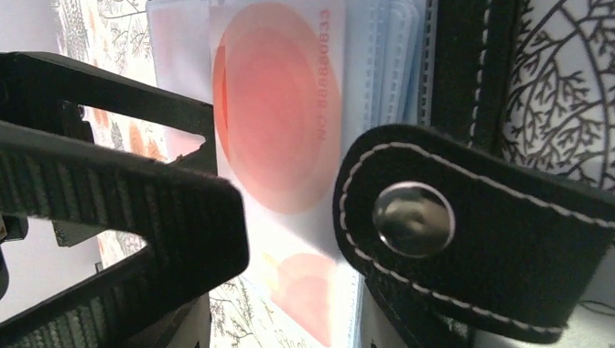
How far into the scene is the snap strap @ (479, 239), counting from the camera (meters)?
Looks like 0.066 m.

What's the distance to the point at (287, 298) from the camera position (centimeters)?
Looks like 11.6 cm.

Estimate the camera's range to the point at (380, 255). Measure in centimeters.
Close to 7.8 cm.

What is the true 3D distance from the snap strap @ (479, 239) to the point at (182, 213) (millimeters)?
Approximately 48 mm.

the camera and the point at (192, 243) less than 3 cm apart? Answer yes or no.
no

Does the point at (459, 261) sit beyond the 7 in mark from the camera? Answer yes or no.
no

